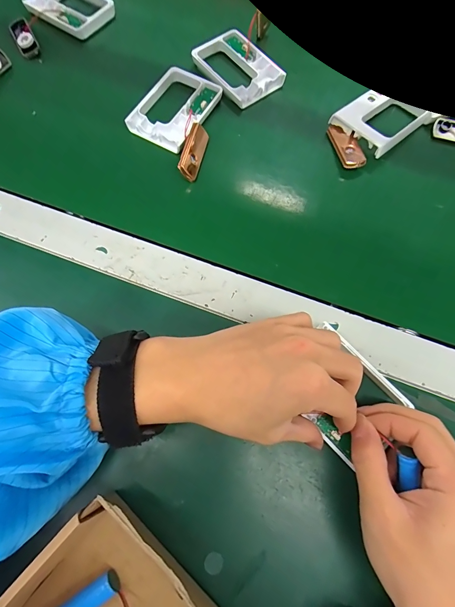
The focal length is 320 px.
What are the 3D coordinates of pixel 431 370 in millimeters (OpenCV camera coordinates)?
(167, 54, 264)

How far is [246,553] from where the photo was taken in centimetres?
22.3

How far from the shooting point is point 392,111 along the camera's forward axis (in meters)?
0.372

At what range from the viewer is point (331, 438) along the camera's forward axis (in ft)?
0.780

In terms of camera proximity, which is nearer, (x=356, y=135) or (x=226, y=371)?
(x=226, y=371)

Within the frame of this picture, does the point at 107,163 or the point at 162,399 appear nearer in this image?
the point at 162,399

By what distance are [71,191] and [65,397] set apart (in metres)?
0.485

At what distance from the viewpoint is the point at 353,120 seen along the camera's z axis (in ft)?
1.106

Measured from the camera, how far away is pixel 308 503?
0.764ft

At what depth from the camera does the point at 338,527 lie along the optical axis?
0.228 meters

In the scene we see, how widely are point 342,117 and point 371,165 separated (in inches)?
2.34

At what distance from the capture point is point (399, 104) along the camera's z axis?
0.366 meters

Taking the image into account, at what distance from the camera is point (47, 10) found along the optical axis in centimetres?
39.0

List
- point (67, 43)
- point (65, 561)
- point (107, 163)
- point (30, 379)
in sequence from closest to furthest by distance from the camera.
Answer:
point (30, 379) → point (65, 561) → point (67, 43) → point (107, 163)

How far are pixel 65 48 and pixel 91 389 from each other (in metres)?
0.439

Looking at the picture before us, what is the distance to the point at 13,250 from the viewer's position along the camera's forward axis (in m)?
0.286

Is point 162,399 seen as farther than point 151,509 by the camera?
No

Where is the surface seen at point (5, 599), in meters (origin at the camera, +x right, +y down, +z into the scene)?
(-0.116, 0.154, 0.168)

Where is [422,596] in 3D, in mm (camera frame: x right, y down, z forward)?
(102, 153, 169)

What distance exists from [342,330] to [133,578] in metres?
0.233

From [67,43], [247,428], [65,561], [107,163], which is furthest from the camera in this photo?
[107,163]

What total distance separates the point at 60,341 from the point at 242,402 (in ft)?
0.356
